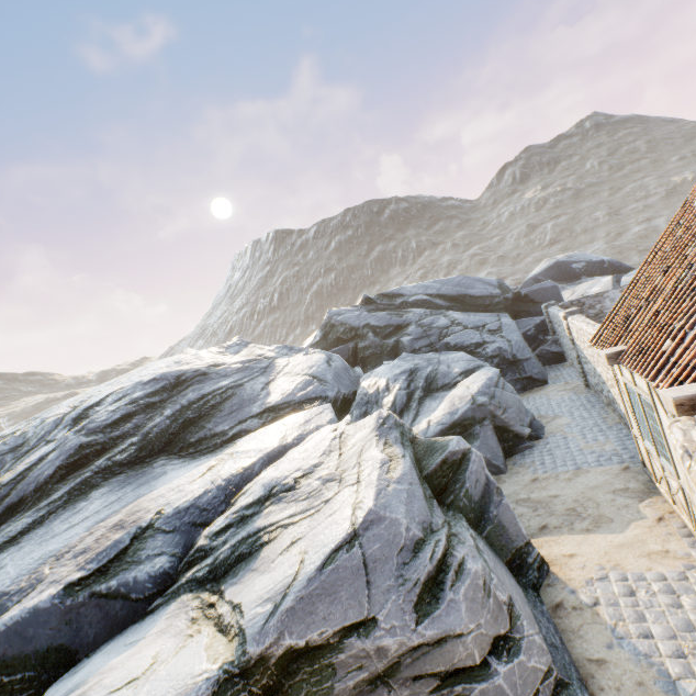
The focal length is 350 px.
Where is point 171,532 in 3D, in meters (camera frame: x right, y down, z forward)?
(-3.51, 3.69, 7.00)

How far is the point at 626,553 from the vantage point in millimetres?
6107

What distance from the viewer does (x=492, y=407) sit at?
428 inches

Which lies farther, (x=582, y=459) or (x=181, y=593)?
(x=582, y=459)

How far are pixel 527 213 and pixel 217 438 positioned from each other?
87240 millimetres

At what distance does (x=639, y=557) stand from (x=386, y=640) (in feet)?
16.7

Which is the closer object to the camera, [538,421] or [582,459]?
[582,459]

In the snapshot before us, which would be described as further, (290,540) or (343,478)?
(343,478)

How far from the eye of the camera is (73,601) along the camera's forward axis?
5.84 m

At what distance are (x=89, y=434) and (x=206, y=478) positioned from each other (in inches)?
226

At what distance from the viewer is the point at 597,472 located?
859cm

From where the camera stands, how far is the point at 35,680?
5.69m

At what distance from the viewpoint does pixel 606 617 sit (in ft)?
17.0

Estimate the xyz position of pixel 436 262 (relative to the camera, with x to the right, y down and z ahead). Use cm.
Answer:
(1953, -1876, 7764)

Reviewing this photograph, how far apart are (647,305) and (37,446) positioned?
708 inches

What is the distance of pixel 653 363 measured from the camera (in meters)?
5.52

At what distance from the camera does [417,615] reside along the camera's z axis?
3.75m

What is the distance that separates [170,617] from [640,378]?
339 inches

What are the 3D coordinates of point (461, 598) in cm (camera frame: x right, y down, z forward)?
(123, 271, 380)

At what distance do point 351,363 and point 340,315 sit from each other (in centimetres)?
335

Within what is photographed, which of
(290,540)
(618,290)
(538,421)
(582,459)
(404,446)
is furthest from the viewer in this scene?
(618,290)

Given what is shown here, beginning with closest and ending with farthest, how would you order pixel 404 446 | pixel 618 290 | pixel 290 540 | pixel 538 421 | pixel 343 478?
pixel 290 540
pixel 343 478
pixel 404 446
pixel 538 421
pixel 618 290

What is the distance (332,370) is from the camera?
14.4m
